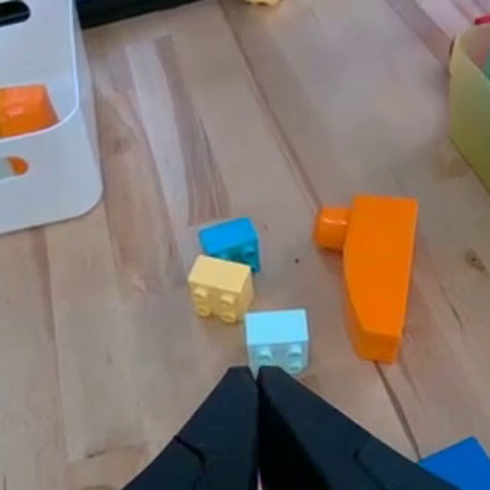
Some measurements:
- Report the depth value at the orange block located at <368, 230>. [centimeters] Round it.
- 32 cm
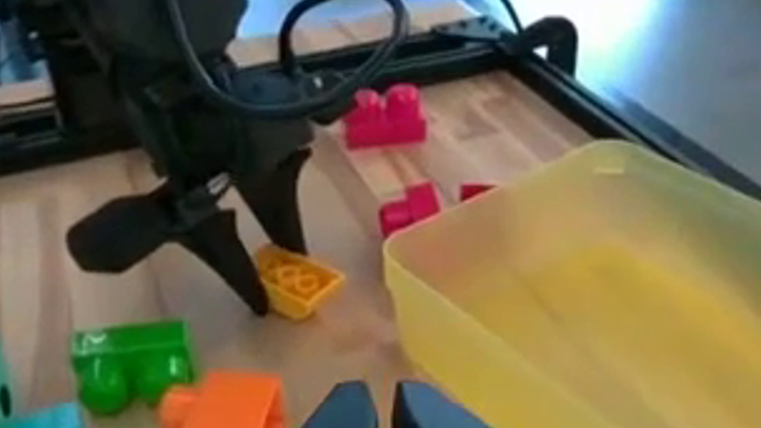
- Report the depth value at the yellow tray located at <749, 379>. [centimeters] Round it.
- 42 cm
